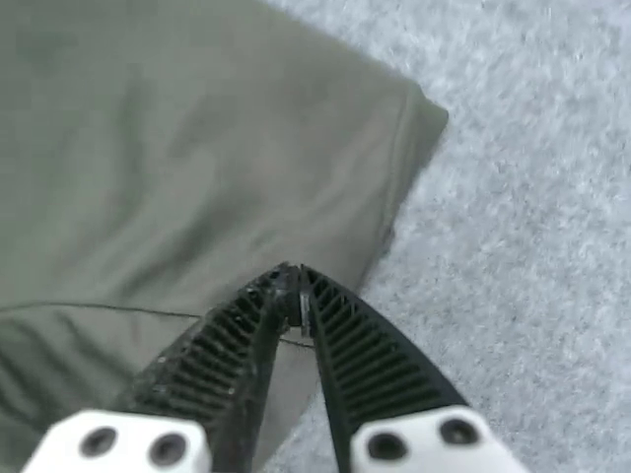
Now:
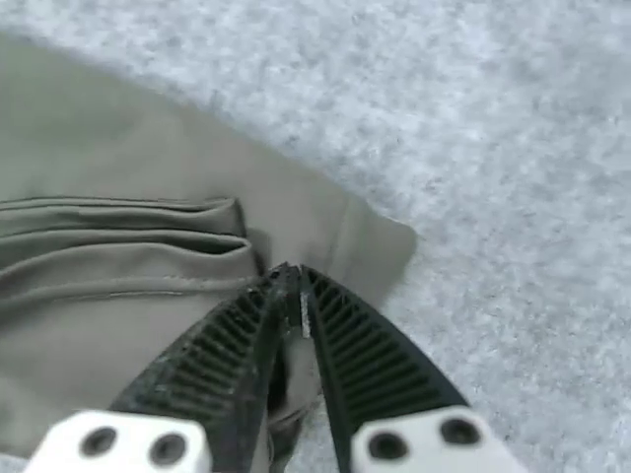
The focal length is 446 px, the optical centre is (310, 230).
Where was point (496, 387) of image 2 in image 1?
[504, 274]
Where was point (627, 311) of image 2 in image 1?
[601, 212]
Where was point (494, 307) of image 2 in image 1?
[499, 203]
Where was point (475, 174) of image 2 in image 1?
[481, 90]
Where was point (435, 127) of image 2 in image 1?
[450, 50]
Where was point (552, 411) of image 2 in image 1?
[550, 297]
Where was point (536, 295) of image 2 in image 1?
[531, 194]
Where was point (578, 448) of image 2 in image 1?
[573, 334]
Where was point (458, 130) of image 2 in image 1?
[467, 54]
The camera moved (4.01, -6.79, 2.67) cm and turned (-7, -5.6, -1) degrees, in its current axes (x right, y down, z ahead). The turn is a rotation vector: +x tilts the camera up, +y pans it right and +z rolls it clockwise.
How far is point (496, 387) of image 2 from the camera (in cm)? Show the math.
Same point in image 1: (504, 274)
Lens distortion: small
With the camera's turn undone = (504, 274) rotated by (7, 5.6, 1) degrees = (557, 224)
Disparity in y = 224 − 387 = -163 px
Pixels from centre = 224 − 230 = -6 px
Depth = (focal length × move down − pixels from centre × move ahead) / disparity = (446 × (-6.79) − (-6) × 2.67) / (-163) = (-3028.34 − (-16.02)) / (-163) = -3012.32 / (-163) = 18.5 cm
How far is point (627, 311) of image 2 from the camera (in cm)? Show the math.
Same point in image 1: (601, 212)
Lens distortion: small
With the camera's turn undone = (601, 212) rotated by (7, 5.6, 1) degrees = (673, 159)
Disparity in y = 159 − 311 = -152 px
Pixels from centre = 159 − 230 = -71 px
Depth = (focal length × move down − pixels from centre × move ahead) / disparity = (446 × (-6.79) − (-71) × 2.67) / (-152) = (-3028.34 − (-189.57)) / (-152) = -2838.77 / (-152) = 18.7 cm
